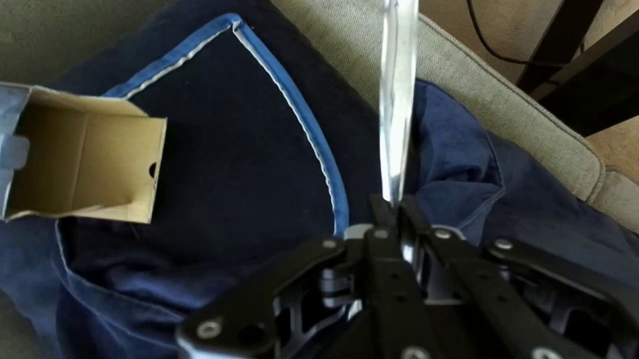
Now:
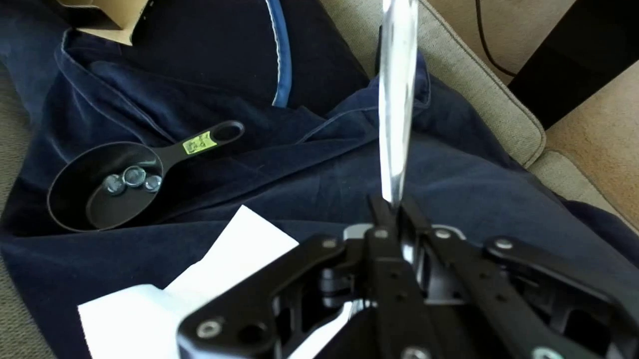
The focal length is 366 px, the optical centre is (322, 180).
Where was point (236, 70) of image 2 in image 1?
[283, 212]
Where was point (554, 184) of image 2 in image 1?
[622, 211]
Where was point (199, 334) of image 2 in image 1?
on the gripper
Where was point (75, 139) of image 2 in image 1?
out of view
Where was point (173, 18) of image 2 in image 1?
[187, 164]
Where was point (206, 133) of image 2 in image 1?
hidden
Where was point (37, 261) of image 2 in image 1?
out of view
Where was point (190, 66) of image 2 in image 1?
[229, 226]
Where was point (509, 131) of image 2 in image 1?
[568, 167]
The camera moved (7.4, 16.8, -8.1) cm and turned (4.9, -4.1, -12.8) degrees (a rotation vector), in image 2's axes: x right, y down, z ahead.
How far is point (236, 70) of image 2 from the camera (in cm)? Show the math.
Match in image 1: (283, 212)
Lens distortion: small
Without the rotation = (283, 212) rotated by (-4.9, 4.1, 12.8) degrees = (299, 237)
Shift in y = 237 − 70 = 167 px
Pixels from centre = 237 − 180 = 57 px
Depth = (focal length × move down − pixels from centre × move ahead) ÷ shift = (366 × 16.8 − 57 × (-8.1)) ÷ 167 = (6148.8 − (-461.7)) ÷ 167 = 6610.5 ÷ 167 = 39.6 cm
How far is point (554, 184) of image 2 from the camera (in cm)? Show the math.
Match in image 1: (622, 211)
Lens distortion: small
Without the rotation = (622, 211) rotated by (-4.9, 4.1, 12.8) degrees = (655, 320)
Shift in y = 320 − 184 = 136 px
Pixels from centre = 320 − 180 = 140 px
Depth = (focal length × move down − pixels from centre × move ahead) ÷ shift = (366 × 16.8 − 140 × (-8.1)) ÷ 136 = (6148.8 − (-1134)) ÷ 136 = 7282.8 ÷ 136 = 53.6 cm
